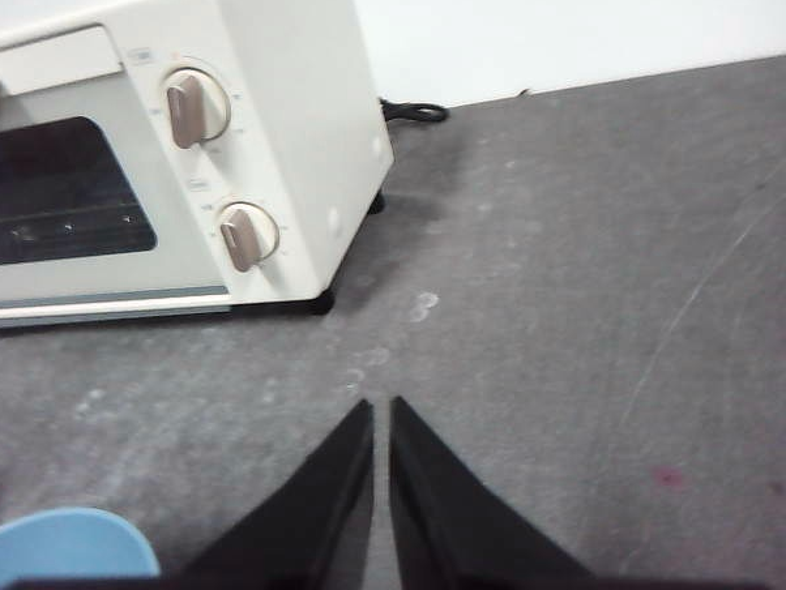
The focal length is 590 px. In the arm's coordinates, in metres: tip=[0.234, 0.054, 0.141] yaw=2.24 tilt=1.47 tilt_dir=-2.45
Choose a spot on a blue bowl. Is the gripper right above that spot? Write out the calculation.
Blue bowl: at (48, 543)
Where the gripper would land: below the picture
Offset right in the picture ≈ -0.148 m
Offset up in the picture ≈ 0.055 m
Picture right, in the arm's axes = (cos(yaw), sin(yaw)) = (cos(2.24), sin(2.24)) = (-0.620, 0.784)
Picture up, in the arm's axes = (-sin(yaw), cos(yaw)) = (-0.784, -0.620)
Move = offset right × picture right + offset up × picture up = -0.148 × (-0.620, 0.784) + 0.055 × (-0.784, -0.620) = (0.049, -0.150) m
Goal = tip + move = (0.234, 0.054) + (0.049, -0.150) = (0.283, -0.096) m
Length of the move = √(0.049² + (-0.150)²) = 0.158 m
Lined up (within 0.02 m)? 0.158 ≥ 0.02, so no
